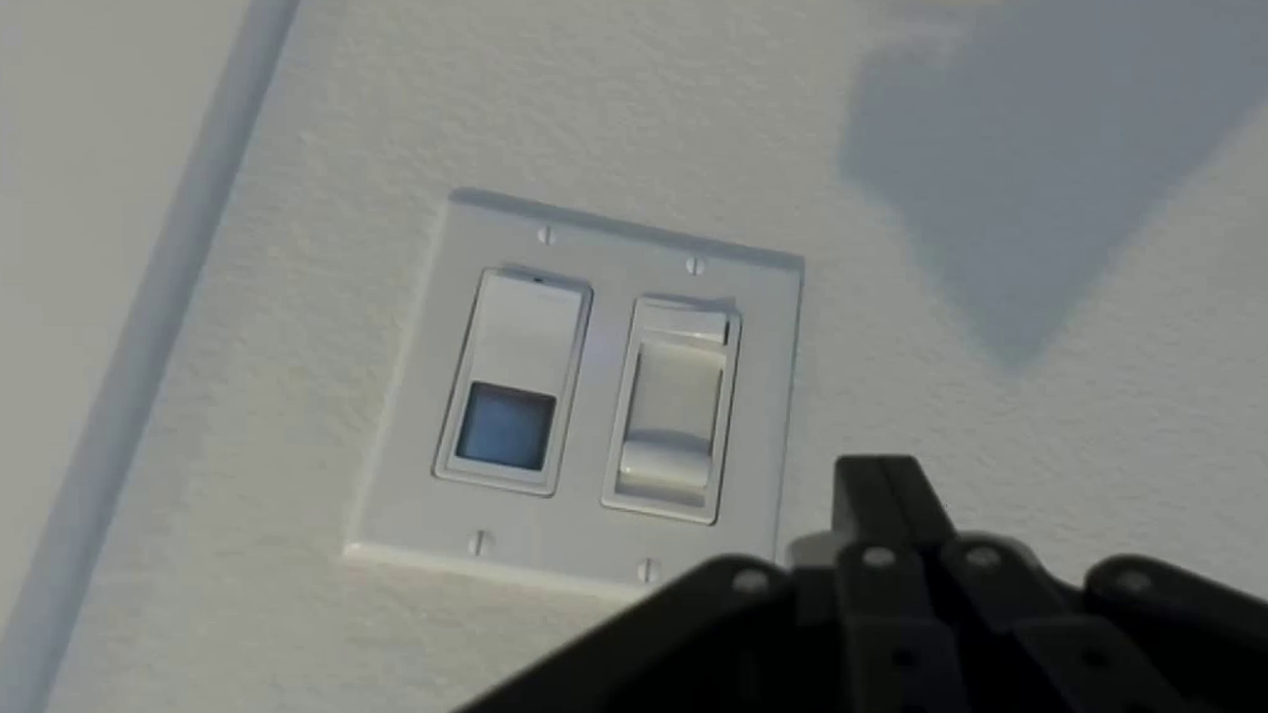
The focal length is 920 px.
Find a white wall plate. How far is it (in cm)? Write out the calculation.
Pixel: (598, 377)
Opposite edges: (395, 373), (789, 429)
Apparent size = √((789 − 395)² + (429 − 373)²) = 398 px
Actual size ≈ 11.5 cm
Distance from the camera = focal length × actual size ÷ apparent size = 920 × 11.5 ÷ 398 = 26.6 cm
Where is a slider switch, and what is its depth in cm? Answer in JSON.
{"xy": [675, 397], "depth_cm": 27.0}
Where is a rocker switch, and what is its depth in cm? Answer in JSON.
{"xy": [522, 329], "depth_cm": 26.9}
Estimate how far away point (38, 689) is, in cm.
21.6
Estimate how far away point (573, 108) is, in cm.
30.7
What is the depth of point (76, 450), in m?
0.235
